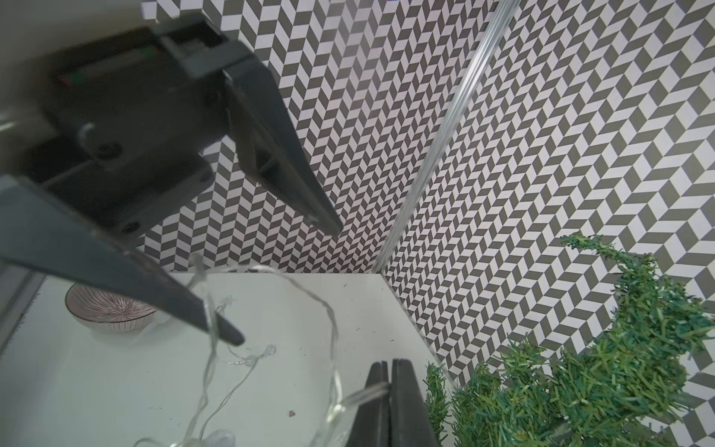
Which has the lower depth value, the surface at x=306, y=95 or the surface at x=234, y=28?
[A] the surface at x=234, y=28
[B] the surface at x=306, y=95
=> A
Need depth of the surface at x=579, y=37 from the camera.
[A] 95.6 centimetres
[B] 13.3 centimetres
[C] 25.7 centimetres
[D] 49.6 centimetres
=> D
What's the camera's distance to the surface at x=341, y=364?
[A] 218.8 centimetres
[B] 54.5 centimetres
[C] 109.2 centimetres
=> B
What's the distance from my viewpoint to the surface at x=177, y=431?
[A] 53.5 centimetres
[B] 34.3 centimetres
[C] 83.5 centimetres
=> B
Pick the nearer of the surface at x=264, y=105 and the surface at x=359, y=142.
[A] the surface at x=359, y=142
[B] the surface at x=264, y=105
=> B
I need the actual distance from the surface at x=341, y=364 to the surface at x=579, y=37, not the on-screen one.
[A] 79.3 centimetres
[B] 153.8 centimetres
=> A
